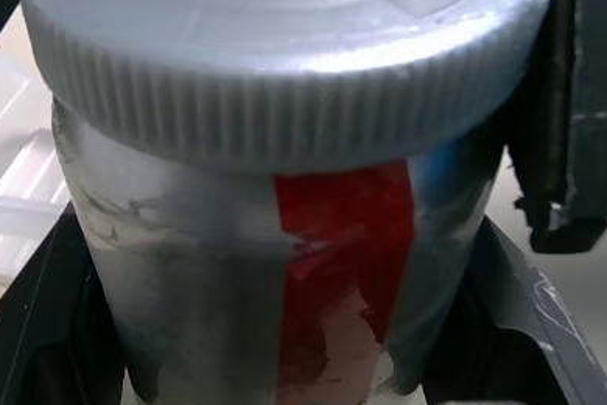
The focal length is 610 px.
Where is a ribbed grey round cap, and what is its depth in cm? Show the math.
Position in the image: (265, 11)
Edges: (24, 12), (543, 12)
Size in the image = 543 - 24 = 519 px
Actual size ≈ 5.3 cm
Distance = focal length * actual size / size in the image = 610 * 5.3 / 519 = 6.2 cm
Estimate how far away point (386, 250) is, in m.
0.069
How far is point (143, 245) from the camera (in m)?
0.072
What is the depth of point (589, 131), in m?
0.055
